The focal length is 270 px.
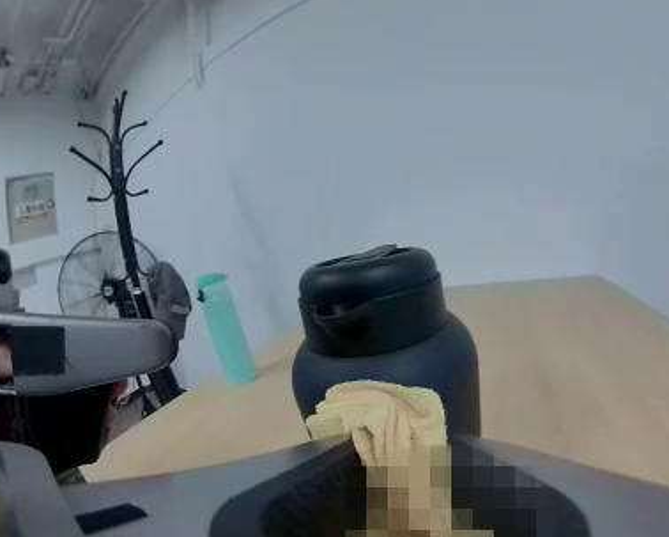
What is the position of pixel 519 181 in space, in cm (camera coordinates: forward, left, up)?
(80.1, -63.9, 33.2)

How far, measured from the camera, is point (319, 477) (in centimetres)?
7.0

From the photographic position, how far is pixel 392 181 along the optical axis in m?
1.051

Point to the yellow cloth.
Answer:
(377,417)

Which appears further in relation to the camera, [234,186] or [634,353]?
[234,186]

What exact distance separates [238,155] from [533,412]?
5.380 feet

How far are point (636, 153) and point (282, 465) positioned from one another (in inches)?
49.25

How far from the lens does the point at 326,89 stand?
3.735 ft

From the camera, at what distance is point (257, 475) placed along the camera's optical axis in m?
0.066

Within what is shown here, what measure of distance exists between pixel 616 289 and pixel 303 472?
91.5cm

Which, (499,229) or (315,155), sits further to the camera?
(315,155)

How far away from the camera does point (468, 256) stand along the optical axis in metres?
0.936

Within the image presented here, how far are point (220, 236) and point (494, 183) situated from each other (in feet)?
4.806

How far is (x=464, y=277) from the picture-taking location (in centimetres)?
95.3

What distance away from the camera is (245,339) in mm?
579

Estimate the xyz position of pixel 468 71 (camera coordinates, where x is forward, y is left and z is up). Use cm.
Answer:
(83.1, -45.7, 76.8)

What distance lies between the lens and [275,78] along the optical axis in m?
1.272

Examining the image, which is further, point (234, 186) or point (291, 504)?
point (234, 186)
